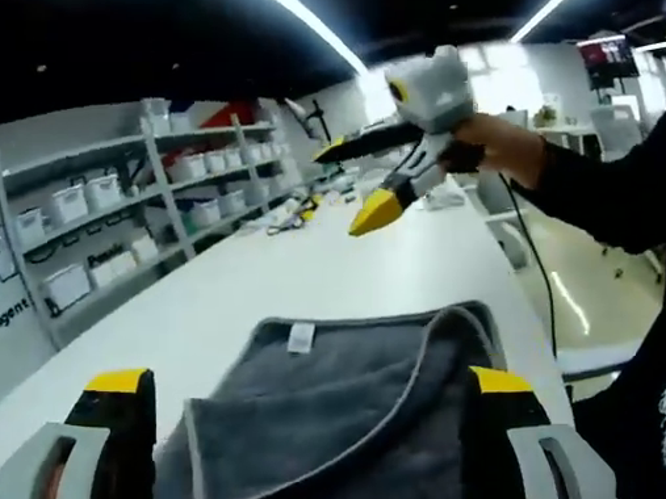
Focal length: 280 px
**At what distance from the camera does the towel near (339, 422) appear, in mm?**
218 millimetres

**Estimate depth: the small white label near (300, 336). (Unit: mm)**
369 millimetres

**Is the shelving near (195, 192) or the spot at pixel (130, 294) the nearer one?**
The spot at pixel (130, 294)

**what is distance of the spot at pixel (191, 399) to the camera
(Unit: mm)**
255 millimetres

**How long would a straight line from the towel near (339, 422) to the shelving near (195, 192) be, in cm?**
370.7 centimetres

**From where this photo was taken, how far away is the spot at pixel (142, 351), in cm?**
46.2 centimetres

